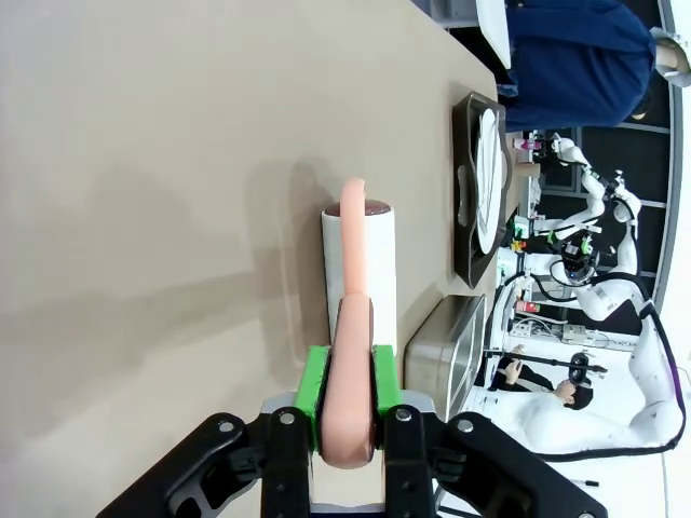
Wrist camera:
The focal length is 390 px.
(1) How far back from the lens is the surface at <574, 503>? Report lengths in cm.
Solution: 6.7 centimeters
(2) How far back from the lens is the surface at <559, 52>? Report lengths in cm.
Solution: 124.4 centimeters
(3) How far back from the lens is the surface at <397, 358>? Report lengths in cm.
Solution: 39.6 centimeters
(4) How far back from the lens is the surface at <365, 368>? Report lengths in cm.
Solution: 13.5 centimeters
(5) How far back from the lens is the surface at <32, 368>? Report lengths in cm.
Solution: 9.9 centimeters
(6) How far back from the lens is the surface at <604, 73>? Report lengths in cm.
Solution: 117.8 centimeters
